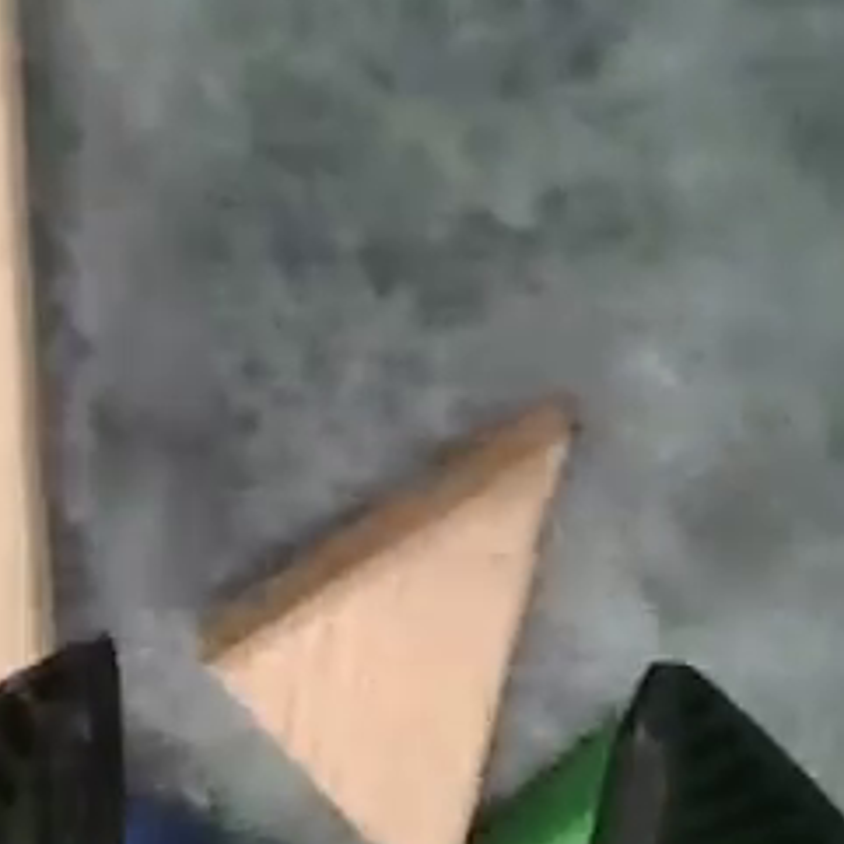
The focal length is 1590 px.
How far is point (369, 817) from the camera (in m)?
0.136
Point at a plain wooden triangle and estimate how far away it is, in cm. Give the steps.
Position in the image: (404, 632)
Endpoints: (246, 589), (511, 658)
Span in the image = √((511 - 246)² + (658 - 589)²) = 274 px
Physical span ≈ 2.2 cm
Depth = focal length × physical span / span in the image = 1590 × 2.2 / 274 = 12.8 cm
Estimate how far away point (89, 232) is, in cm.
11.9
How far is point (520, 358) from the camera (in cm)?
12.3
